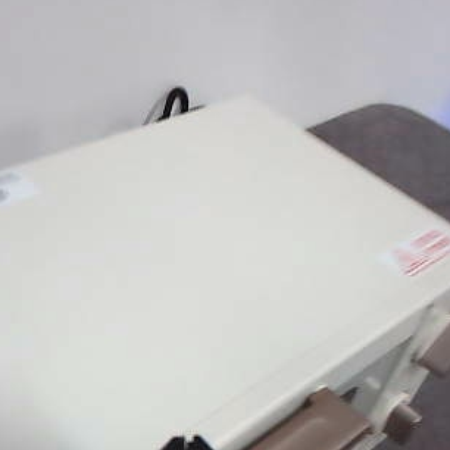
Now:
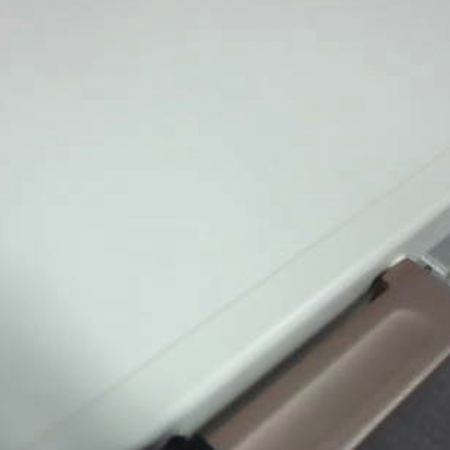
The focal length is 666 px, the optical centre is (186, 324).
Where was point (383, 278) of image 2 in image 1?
[310, 399]
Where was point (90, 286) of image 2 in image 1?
[141, 398]
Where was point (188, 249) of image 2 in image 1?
[195, 379]
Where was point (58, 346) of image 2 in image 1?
[124, 430]
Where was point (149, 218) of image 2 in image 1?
[174, 360]
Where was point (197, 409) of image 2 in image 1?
out of view
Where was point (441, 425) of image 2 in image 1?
out of view
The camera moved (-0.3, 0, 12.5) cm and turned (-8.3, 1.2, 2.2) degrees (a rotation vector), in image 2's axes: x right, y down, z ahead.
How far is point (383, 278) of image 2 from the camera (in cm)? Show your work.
Same point in image 1: (310, 399)
Lens distortion: small
Without the rotation = (310, 399) rotated by (8.3, -1.2, -2.2) degrees = (296, 298)
Disparity in x = 296 - 383 = -87 px
Pixels from centre = 296 - 186 = 110 px
Depth = (focal length * move right - pixels from centre * move ahead) / disparity = (666 * (-0.3) - 110 * 12.5) / (-87) = (-199.8 - 1375) / (-87) = -1574.8 / (-87) = 18.1 cm
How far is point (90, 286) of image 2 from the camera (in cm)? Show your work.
Same point in image 1: (141, 398)
Lens distortion: small
Without the rotation = (141, 398) rotated by (8.3, -1.2, -2.2) degrees = (128, 303)
Disparity in x = 128 - 90 = 38 px
Pixels from centre = 128 - 186 = -58 px
Depth = (focal length * move right - pixels from centre * move ahead) / disparity = (666 * (-0.3) - (-58) * 12.5) / 38 = (-199.8 - (-725)) / 38 = 525.2 / 38 = 13.8 cm
